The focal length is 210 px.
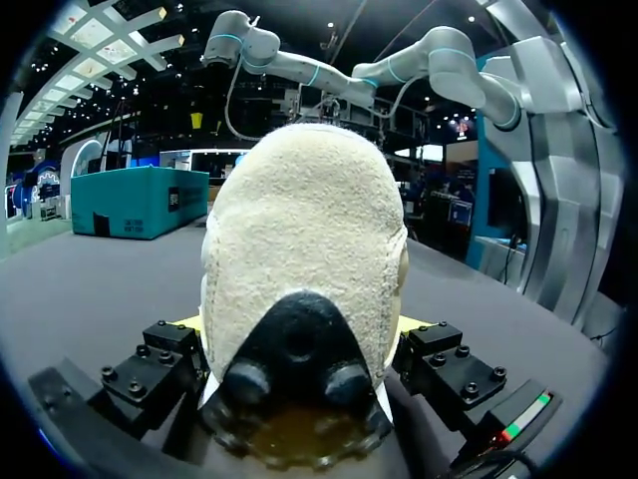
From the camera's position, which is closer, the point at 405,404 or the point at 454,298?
the point at 405,404

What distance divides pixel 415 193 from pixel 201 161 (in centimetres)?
445.9

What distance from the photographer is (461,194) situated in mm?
2692

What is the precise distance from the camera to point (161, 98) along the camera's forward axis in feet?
10.329

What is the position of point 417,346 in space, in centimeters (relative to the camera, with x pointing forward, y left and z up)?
(6.5, -4.0, -4.1)

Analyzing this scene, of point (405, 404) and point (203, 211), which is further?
point (203, 211)

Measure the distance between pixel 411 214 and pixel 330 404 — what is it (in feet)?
9.713

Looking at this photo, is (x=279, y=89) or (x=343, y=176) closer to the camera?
(x=343, y=176)

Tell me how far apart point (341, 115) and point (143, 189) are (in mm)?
2321

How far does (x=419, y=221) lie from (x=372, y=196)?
299.7 cm

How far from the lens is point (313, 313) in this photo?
0.047m

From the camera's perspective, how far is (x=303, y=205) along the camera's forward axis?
53 mm

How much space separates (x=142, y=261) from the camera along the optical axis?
22.5 cm

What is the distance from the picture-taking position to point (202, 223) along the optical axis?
51.5cm

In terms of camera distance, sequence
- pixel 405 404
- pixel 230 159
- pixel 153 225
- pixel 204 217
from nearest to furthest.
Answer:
pixel 405 404, pixel 153 225, pixel 204 217, pixel 230 159

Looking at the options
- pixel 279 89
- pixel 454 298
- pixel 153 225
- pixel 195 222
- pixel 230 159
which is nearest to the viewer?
pixel 454 298

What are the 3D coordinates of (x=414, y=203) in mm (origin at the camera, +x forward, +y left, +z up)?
(2622, -1395, 489)

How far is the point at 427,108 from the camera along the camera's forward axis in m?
2.376

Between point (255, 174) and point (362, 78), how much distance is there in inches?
29.87

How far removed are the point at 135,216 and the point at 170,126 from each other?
16.503 ft

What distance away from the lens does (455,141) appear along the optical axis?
2596 mm

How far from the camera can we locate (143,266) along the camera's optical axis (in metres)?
0.211

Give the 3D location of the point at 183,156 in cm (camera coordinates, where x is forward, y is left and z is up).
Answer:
(402.7, 301.3, 194.3)
